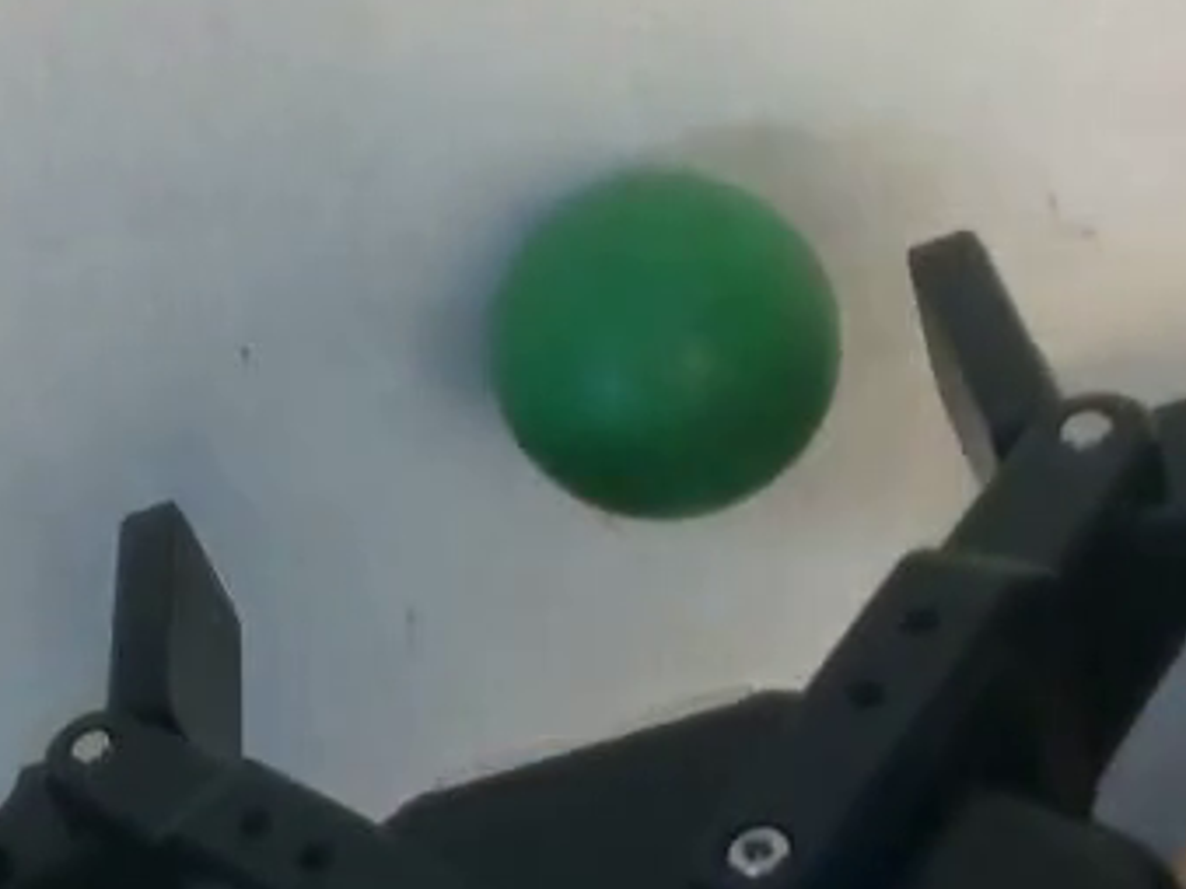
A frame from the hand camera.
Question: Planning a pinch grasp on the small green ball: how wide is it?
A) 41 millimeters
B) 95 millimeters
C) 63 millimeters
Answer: A

